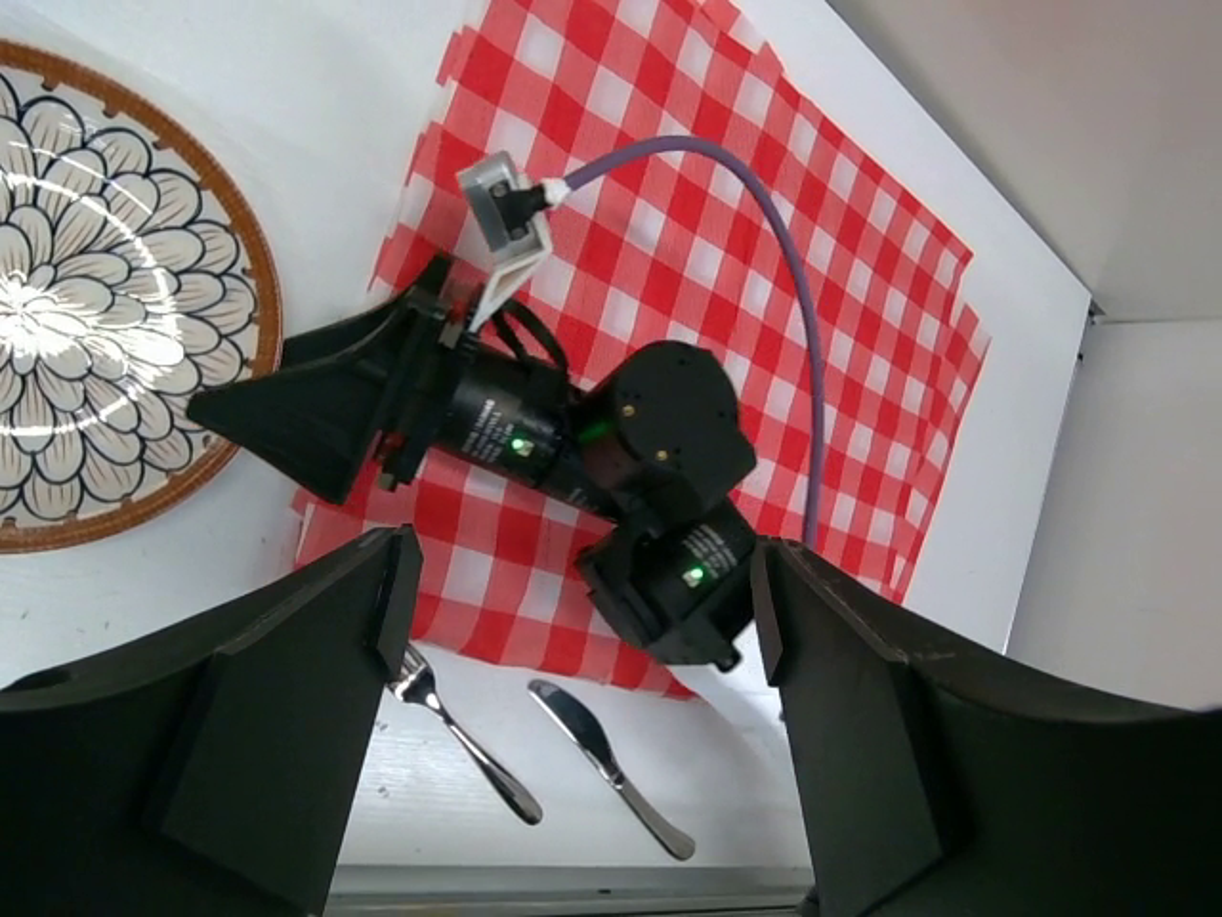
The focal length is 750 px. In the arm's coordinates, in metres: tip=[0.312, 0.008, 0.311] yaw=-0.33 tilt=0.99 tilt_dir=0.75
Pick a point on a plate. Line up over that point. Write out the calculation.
Plate: pixel (138, 277)
Where the gripper would land: (305, 477)
Error right in the image ≈ -0.058 m
Error up in the image ≈ 0.091 m
Image right, in the arm's axes = (cos(yaw), sin(yaw)) = (cos(-0.33), sin(-0.33)) = (0.946, -0.324)
Image up, in the arm's axes = (-sin(yaw), cos(yaw)) = (0.324, 0.946)
Move = error right × image right + error up × image up = -0.058 × (0.946, -0.324) + 0.091 × (0.324, 0.946) = (-0.025, 0.105) m
Goal = tip + move = (0.312, 0.008) + (-0.025, 0.105) = (0.287, 0.113) m
Length of the move = √((-0.025)² + 0.105²) = 0.108 m
Lined up already (within 0.02 m)? 0.108 ≥ 0.02, so no
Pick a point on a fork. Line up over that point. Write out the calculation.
Fork: pixel (417, 682)
Where the gripper would land: (305, 477)
Error right in the image ≈ 0.081 m
Error up in the image ≈ -0.132 m
Image right, in the arm's axes = (cos(yaw), sin(yaw)) = (cos(-0.33), sin(-0.33)) = (0.946, -0.324)
Image up, in the arm's axes = (-sin(yaw), cos(yaw)) = (0.324, 0.946)
Move = error right × image right + error up × image up = 0.081 × (0.946, -0.324) + (-0.132) × (0.324, 0.946) = (0.034, -0.151) m
Goal = tip + move = (0.312, 0.008) + (0.034, -0.151) = (0.346, -0.143) m
Length of the move = √(0.034² + (-0.151)²) = 0.155 m
Lined up already (within 0.02 m)? 0.155 ≥ 0.02, so no
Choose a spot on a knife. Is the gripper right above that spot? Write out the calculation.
Knife: pixel (569, 715)
Where the gripper would land: (305, 477)
Error right in the image ≈ 0.190 m
Error up in the image ≈ -0.176 m
Image right, in the arm's axes = (cos(yaw), sin(yaw)) = (cos(-0.33), sin(-0.33)) = (0.946, -0.324)
Image up, in the arm's axes = (-sin(yaw), cos(yaw)) = (0.324, 0.946)
Move = error right × image right + error up × image up = 0.190 × (0.946, -0.324) + (-0.176) × (0.324, 0.946) = (0.123, -0.228) m
Goal = tip + move = (0.312, 0.008) + (0.123, -0.228) = (0.435, -0.220) m
Length of the move = √(0.123² + (-0.228)²) = 0.259 m
Lined up (within 0.02 m)? 0.259 ≥ 0.02, so no
